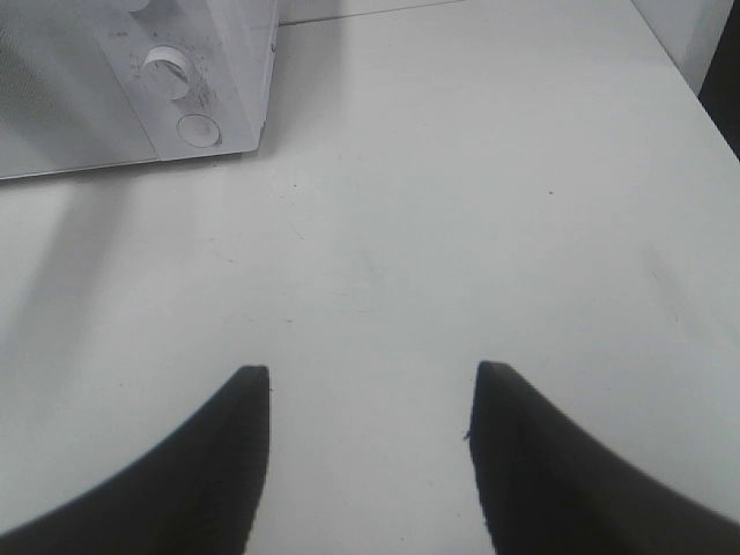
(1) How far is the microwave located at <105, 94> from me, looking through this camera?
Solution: 47.7 cm
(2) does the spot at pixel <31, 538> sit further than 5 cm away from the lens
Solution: Yes
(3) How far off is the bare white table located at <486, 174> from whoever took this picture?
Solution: 49.8 cm
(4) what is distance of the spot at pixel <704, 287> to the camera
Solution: 40.3 cm
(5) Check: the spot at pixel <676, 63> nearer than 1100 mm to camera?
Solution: Yes
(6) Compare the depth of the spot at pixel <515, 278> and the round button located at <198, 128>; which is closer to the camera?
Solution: The spot at pixel <515, 278>
